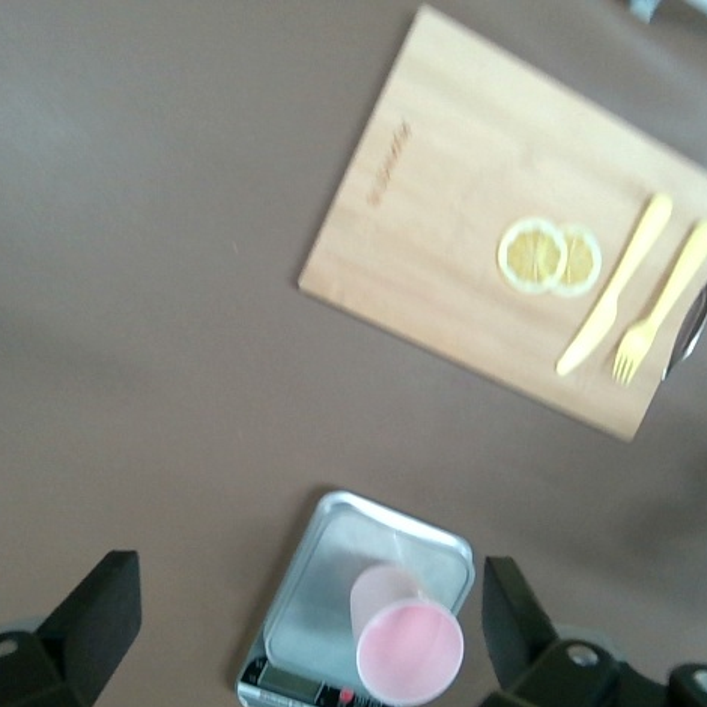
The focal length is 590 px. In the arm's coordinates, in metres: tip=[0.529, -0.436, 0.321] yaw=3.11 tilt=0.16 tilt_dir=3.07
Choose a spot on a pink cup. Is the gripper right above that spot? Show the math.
Pink cup: pixel (409, 638)
Going straight down, the gripper lands at: (275, 407)
Error right in the picture ≈ 0.083 m
Error up in the picture ≈ -0.143 m
Picture right, in the arm's axes = (cos(yaw), sin(yaw)) = (cos(3.11), sin(3.11)) = (-1.000, 0.032)
Picture up, in the arm's axes = (-sin(yaw), cos(yaw)) = (-0.032, -1.000)
Move = error right × picture right + error up × picture up = 0.083 × (-1.000, 0.032) + (-0.143) × (-0.032, -1.000) = (-0.078, 0.146) m
Target = tip + move = (0.529, -0.436) + (-0.078, 0.146) = (0.451, -0.290) m
Distance to move = √((-0.078)² + 0.146²) = 0.166 m
Lined up (within 0.02 m)? 0.166 ≥ 0.02, so no
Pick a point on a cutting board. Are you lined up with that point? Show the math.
Cutting board: pixel (476, 143)
Going straight down, the gripper lands at: (275, 407)
Error right in the picture ≈ 0.168 m
Error up in the picture ≈ 0.212 m
Picture right, in the arm's axes = (cos(yaw), sin(yaw)) = (cos(3.11), sin(3.11)) = (-1.000, 0.032)
Picture up, in the arm's axes = (-sin(yaw), cos(yaw)) = (-0.032, -1.000)
Move = error right × picture right + error up × picture up = 0.168 × (-1.000, 0.032) + 0.212 × (-0.032, -1.000) = (-0.175, -0.207) m
Target = tip + move = (0.529, -0.436) + (-0.175, -0.207) = (0.354, -0.643) m
Distance to move = √((-0.175)² + (-0.207)²) = 0.271 m
Lined up (within 0.02 m)? 0.271 ≥ 0.02, so no
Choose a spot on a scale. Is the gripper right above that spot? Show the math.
Scale: pixel (300, 670)
Going straight down, the gripper lands at: (275, 407)
Error right in the picture ≈ 0.013 m
Error up in the picture ≈ -0.217 m
Picture right, in the arm's axes = (cos(yaw), sin(yaw)) = (cos(3.11), sin(3.11)) = (-1.000, 0.032)
Picture up, in the arm's axes = (-sin(yaw), cos(yaw)) = (-0.032, -1.000)
Move = error right × picture right + error up × picture up = 0.013 × (-1.000, 0.032) + (-0.217) × (-0.032, -1.000) = (-0.006, 0.217) m
Target = tip + move = (0.529, -0.436) + (-0.006, 0.217) = (0.523, -0.219) m
Distance to move = √((-0.006)² + 0.217²) = 0.217 m
Lined up (within 0.02 m)? 0.217 ≥ 0.02, so no
